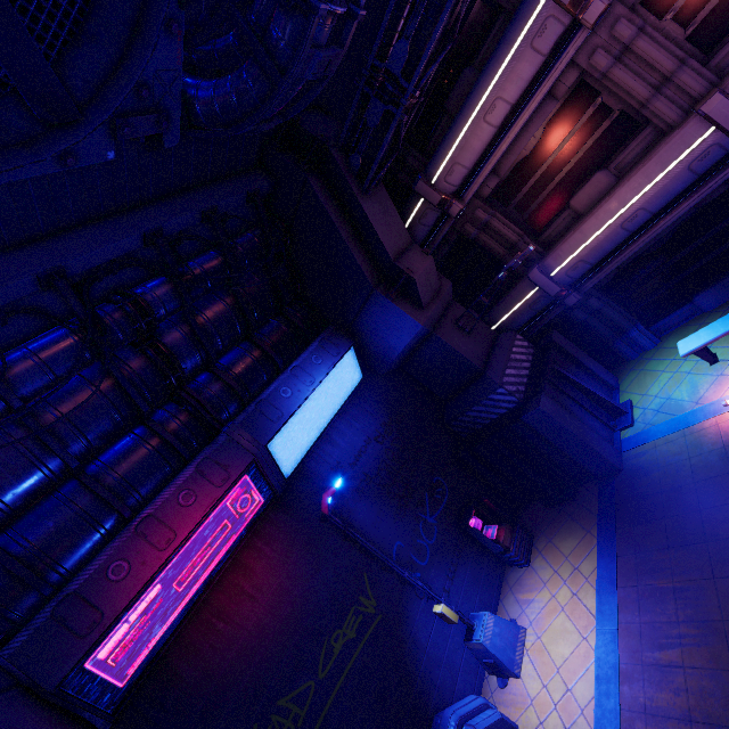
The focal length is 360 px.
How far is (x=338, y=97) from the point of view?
1102cm

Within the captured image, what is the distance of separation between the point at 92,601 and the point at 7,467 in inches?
104

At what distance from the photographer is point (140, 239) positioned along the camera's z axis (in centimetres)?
712

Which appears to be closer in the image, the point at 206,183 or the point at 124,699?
the point at 124,699

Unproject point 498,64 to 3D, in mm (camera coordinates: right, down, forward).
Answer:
(3322, -7450, 9047)

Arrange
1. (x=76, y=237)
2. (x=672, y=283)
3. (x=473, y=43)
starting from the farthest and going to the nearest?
(x=672, y=283) > (x=473, y=43) > (x=76, y=237)

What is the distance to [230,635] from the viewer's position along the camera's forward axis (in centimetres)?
752

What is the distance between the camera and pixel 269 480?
29.7 ft

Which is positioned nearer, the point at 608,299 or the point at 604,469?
the point at 604,469

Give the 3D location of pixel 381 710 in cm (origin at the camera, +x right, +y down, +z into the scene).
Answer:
(36, 748, 788)

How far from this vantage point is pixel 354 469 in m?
10.7

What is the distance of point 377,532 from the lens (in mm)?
9984

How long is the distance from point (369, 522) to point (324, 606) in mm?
2293

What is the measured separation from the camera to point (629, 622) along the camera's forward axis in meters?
7.10

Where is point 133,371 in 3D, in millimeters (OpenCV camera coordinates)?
(-4835, 155, 7641)

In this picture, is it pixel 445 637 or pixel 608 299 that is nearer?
pixel 445 637

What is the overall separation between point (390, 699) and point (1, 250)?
37.2 feet

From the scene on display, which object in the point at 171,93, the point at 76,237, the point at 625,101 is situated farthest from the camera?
the point at 625,101

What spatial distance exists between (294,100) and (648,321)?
496 inches

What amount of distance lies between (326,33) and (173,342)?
6529mm

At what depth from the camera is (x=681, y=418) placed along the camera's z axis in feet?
30.0

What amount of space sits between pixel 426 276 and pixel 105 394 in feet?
28.5

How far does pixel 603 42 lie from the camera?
857cm
